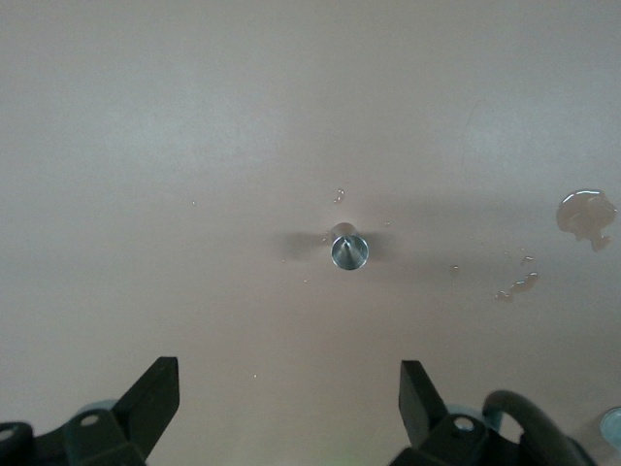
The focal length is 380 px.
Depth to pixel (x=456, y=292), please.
616 mm
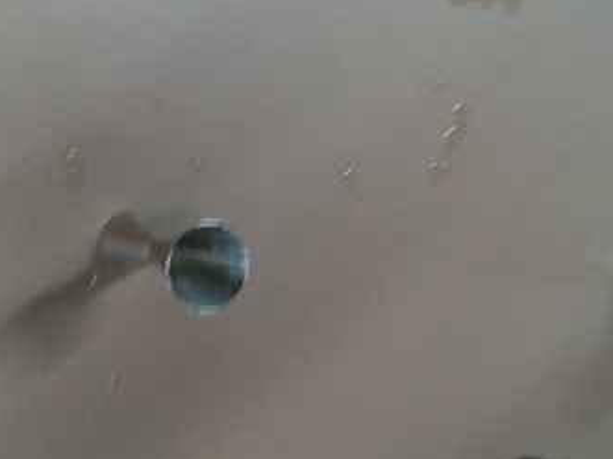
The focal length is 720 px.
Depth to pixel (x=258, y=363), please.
538 mm
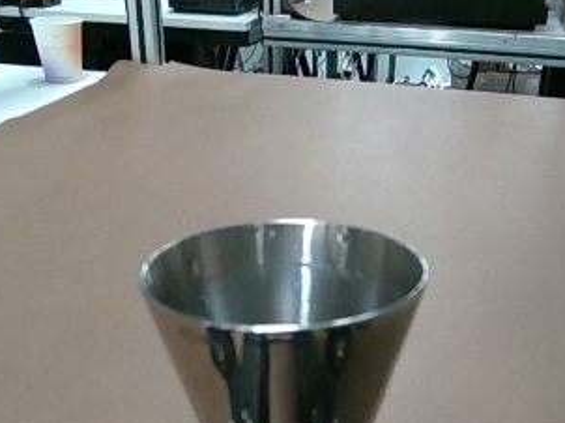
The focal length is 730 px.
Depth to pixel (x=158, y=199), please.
672 mm
